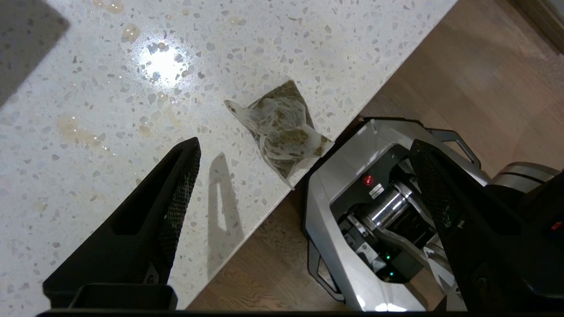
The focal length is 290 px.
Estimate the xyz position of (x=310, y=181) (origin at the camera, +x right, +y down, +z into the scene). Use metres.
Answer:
(0.081, 0.052, 0.786)

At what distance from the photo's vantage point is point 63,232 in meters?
0.15

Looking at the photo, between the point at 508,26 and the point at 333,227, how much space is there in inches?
38.71

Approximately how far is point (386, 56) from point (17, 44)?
18.6cm

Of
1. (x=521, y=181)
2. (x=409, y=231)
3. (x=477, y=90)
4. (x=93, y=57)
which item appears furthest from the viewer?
(x=477, y=90)

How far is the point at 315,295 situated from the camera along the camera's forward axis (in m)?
1.10

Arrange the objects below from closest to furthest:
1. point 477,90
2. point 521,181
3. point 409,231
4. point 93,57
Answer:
point 93,57, point 521,181, point 409,231, point 477,90

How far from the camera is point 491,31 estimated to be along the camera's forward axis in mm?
1022

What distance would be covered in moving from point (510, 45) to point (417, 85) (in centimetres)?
39.6

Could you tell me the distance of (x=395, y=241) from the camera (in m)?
0.81

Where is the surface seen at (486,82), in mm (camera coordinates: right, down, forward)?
(756, -294, 1041)

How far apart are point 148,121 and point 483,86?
48.70 inches

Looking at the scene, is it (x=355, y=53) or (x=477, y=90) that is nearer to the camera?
(x=355, y=53)

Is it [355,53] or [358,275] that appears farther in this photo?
[358,275]

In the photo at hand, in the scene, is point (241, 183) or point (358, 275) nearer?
point (241, 183)

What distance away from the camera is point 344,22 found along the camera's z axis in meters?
0.15

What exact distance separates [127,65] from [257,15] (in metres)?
0.07

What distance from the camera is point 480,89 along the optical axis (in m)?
1.04

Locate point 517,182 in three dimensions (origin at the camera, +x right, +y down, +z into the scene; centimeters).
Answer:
(29.7, 2.5, 35.3)

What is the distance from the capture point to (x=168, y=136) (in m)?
0.15

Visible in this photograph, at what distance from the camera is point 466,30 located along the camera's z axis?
1.01 meters

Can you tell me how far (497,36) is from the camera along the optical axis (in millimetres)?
1028

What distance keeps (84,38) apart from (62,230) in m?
0.10
